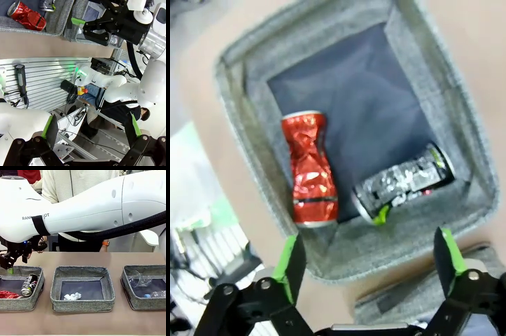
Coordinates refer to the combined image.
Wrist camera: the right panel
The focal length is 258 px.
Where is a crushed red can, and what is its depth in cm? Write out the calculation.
Pixel: (310, 168)
Endpoints: (292, 171), (330, 166)
Span in the image = √((330 − 292)² + (171 − 166)²) = 38 px
True span ≈ 4.2 cm
Depth = focal length × true span ÷ span in the image = 258 × 4.2 ÷ 38 = 28.5 cm
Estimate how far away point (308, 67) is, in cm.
29.4
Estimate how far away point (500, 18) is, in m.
0.260
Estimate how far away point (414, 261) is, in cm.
32.9
